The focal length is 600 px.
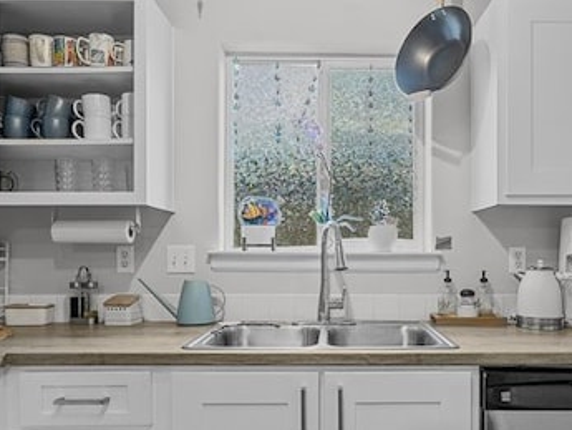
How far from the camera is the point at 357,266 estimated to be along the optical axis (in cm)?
243

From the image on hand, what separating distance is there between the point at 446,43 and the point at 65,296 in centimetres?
180

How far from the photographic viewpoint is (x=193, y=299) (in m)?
2.33

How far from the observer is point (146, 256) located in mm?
2508

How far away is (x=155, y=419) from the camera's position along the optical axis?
176cm

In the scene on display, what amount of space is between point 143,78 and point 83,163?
1.45 feet

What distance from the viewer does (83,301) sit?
2.46 m

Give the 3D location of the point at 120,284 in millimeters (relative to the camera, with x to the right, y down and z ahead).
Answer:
(-668, 287, 2506)

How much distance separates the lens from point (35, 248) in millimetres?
2539

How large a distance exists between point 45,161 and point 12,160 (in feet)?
0.41

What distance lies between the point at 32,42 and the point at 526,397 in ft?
6.75

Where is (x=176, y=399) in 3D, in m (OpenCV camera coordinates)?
(-0.31, 0.53, 1.75)

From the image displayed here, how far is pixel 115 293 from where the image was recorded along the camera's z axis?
8.20 feet

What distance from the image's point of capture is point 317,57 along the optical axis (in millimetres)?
2570

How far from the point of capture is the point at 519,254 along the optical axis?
2374 millimetres

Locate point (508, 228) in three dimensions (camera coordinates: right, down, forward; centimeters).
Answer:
(91, 5, 239)

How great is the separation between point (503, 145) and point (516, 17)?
17.6 inches

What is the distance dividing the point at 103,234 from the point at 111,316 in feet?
1.03
